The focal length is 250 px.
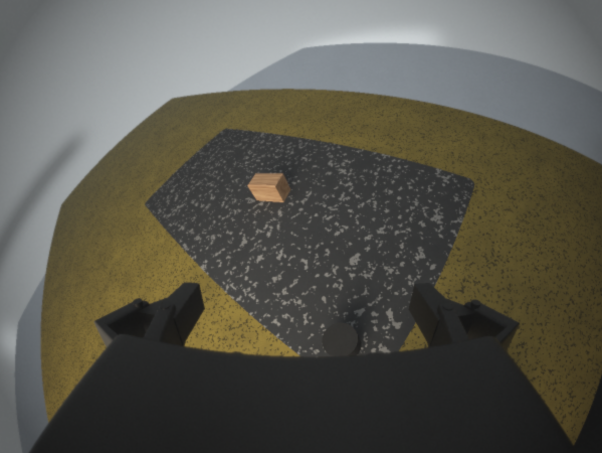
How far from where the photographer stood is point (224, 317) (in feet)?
0.84

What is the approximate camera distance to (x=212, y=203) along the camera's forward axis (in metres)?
0.39

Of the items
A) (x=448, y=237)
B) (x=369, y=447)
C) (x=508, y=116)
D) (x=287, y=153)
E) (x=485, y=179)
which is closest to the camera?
(x=369, y=447)

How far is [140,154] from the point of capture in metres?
0.77

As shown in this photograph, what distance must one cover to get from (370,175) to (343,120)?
0.17 metres

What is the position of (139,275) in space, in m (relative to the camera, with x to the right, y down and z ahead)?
(-0.267, 0.080, 0.351)

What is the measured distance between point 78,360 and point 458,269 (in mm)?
586

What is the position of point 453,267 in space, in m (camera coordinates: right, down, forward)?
(0.145, 0.039, 0.207)

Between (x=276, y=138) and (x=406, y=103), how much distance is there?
0.26 meters

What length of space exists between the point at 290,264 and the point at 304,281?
0.03 meters

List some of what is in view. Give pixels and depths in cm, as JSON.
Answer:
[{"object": "block", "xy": [269, 187], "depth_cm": 31.8}]

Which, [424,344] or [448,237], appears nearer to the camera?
[424,344]

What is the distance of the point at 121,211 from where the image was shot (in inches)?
20.81

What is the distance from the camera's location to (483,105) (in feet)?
5.78

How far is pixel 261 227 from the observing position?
0.32 m

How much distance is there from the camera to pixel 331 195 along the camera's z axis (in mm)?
315

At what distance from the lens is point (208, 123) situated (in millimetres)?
665

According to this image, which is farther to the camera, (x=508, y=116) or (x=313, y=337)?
(x=508, y=116)
